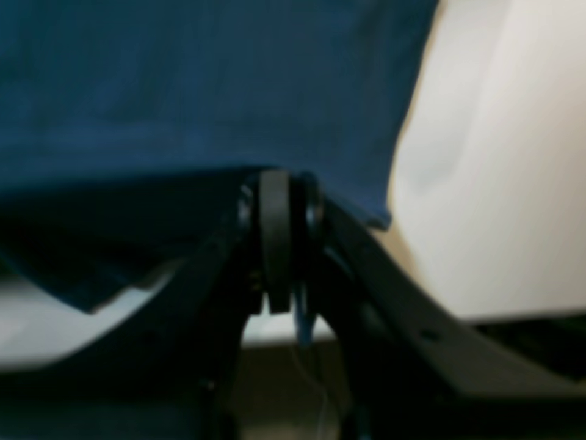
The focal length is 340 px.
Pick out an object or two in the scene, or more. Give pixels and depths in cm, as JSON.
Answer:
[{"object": "shirt", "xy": [144, 79], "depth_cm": 17.4}]

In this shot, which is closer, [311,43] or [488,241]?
[311,43]

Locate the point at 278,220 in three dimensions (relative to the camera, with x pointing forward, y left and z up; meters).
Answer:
(0.093, 0.004, 0.000)

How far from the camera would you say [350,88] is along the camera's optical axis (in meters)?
0.197

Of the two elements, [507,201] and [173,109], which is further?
[507,201]

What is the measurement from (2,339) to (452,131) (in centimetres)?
30.4

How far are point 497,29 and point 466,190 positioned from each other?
0.125 m

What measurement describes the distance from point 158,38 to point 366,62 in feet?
0.386

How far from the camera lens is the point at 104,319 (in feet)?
0.554

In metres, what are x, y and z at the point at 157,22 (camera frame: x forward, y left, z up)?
(0.176, 0.072, 0.104)

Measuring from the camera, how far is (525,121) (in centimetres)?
25.9

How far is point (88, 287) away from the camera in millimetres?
164

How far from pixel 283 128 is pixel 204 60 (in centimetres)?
5.6

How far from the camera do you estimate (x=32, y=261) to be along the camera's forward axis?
0.154 m

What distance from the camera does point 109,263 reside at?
0.540ft

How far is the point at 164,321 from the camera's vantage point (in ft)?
0.197

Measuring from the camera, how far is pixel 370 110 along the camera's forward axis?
201mm
